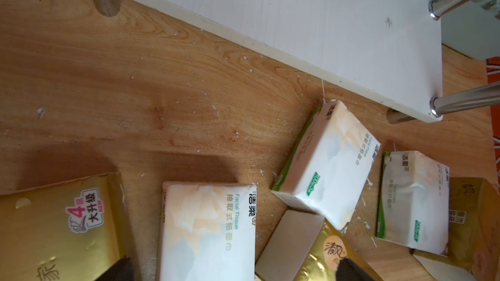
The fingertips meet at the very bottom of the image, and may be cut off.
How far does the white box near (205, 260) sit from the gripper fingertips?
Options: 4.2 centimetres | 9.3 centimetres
9.3 centimetres
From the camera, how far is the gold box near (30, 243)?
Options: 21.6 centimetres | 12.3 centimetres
12.3 centimetres
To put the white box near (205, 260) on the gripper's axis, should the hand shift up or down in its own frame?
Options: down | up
down
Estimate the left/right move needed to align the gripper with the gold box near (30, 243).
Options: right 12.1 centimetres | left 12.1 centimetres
left 12.1 centimetres
